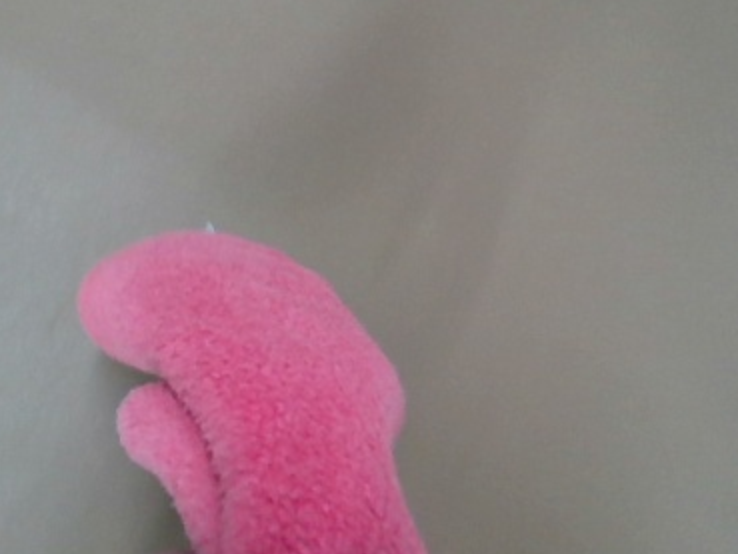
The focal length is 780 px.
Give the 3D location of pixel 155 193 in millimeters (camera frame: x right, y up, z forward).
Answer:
(-111, 44, 394)

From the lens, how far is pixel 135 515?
368 mm

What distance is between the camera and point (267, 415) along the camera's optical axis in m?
0.19

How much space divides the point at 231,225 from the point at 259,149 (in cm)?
4.6

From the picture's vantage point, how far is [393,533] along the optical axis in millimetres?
174

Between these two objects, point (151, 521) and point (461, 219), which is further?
point (461, 219)

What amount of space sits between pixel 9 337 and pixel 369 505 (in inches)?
9.90

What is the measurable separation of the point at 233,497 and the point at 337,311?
93 mm

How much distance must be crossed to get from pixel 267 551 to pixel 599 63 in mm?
470

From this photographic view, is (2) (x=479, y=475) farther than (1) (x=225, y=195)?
Yes

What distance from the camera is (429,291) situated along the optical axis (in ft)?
1.46

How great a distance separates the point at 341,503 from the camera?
0.17 metres

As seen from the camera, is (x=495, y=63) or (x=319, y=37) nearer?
(x=319, y=37)

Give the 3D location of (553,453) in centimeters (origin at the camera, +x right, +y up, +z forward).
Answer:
(10.4, -10.0, 45.9)

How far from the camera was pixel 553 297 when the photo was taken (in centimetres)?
47.5

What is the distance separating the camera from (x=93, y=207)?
381 mm

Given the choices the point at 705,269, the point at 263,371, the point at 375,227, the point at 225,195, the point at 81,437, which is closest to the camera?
the point at 263,371

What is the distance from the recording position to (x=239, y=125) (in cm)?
41.6

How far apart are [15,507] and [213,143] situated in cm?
20.3

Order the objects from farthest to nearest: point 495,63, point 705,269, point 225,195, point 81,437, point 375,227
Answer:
point 705,269 → point 495,63 → point 375,227 → point 225,195 → point 81,437

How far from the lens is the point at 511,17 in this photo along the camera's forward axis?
49.6 cm

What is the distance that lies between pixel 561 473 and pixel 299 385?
0.30 metres

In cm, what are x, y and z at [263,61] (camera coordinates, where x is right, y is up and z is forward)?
(-6.0, 12.2, 42.7)
